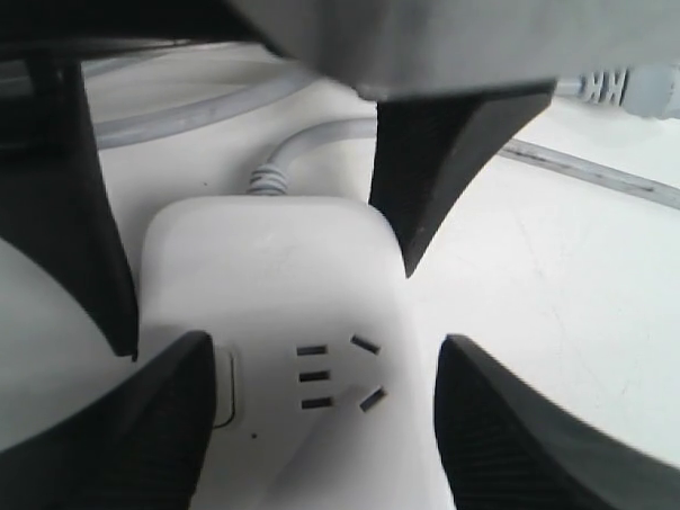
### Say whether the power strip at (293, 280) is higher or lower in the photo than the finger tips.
higher

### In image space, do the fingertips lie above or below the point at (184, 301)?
below

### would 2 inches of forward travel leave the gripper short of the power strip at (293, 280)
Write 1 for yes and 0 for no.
0

